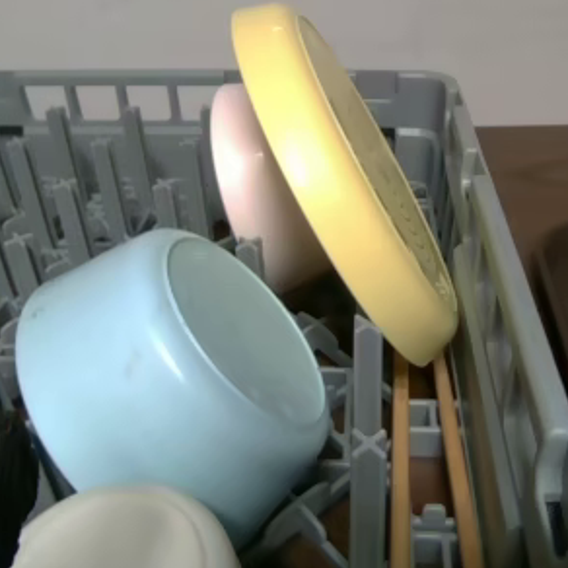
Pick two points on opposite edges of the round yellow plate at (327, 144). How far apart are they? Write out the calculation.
Actual size ≈ 16.4 cm
Edges: (255, 8), (438, 353)
Size in the image = √((438 - 255)² + (353 - 8)²) = 391 px
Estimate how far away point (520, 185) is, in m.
0.514
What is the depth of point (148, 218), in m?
0.450
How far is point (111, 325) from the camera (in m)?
0.187
